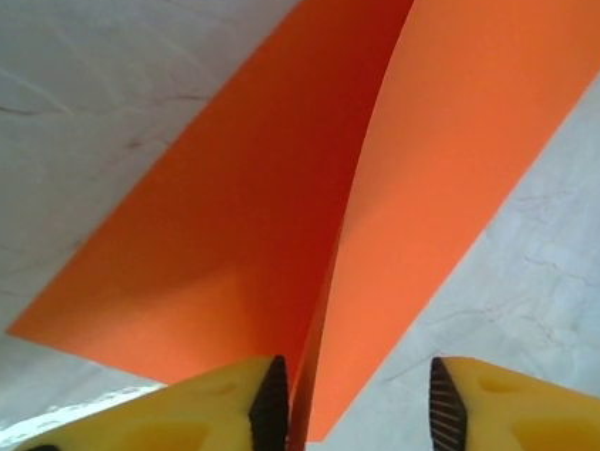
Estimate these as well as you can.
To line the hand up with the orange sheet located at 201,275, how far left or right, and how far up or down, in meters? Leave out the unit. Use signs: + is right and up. [-0.030, 0.008]
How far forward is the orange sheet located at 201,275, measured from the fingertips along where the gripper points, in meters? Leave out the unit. 0.019
